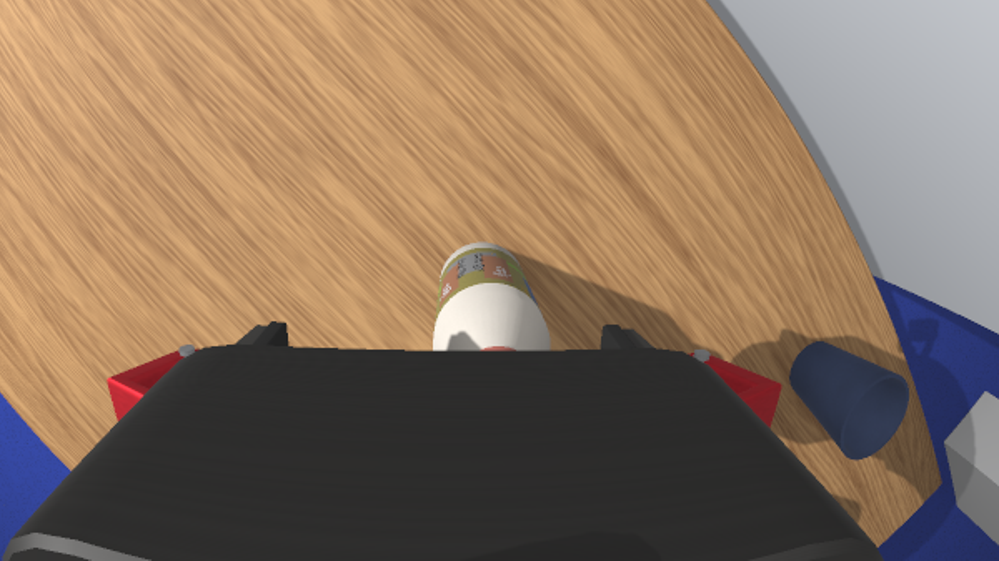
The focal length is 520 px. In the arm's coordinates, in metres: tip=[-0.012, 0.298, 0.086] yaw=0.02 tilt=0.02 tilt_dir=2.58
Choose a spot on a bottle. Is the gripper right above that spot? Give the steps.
Bottle: at (487, 303)
Where the gripper would land: (451, 237)
Error right in the image ≈ 0.017 m
Error up in the image ≈ -0.005 m
Image right, in the arm's axes = (cos(yaw), sin(yaw)) = (cos(0.02), sin(0.02)) = (1.000, 0.020)
Image up, in the arm's axes = (-sin(yaw), cos(yaw)) = (-0.020, 1.000)
Move = error right · image right + error up · image up = 0.017 · (1.000, 0.020) + (-0.005) · (-0.020, 1.000) = (0.017, -0.005) m
Goal = tip + move = (-0.012, 0.298) + (0.017, -0.005) = (0.005, 0.293) m
Length of the move = √(0.017² + (-0.005)²) = 0.018 m
Lined up (within 0.02 m)? 0.018 < 0.02, so yes
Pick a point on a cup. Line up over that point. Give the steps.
Cup: at (839, 390)
Where the gripper would land: (451, 237)
Error right in the image ≈ 0.261 m
Error up in the image ≈ -0.083 m
Image right, in the arm's axes = (cos(yaw), sin(yaw)) = (cos(0.02), sin(0.02)) = (1.000, 0.020)
Image up, in the arm's axes = (-sin(yaw), cos(yaw)) = (-0.020, 1.000)
Move = error right · image right + error up · image up = 0.261 · (1.000, 0.020) + (-0.083) · (-0.020, 1.000) = (0.263, -0.078) m
Goal = tip + move = (-0.012, 0.298) + (0.263, -0.078) = (0.251, 0.220) m
Length of the move = √(0.263² + (-0.078)²) = 0.274 m
Lined up already (within 0.02 m)? 0.274 ≥ 0.02, so no
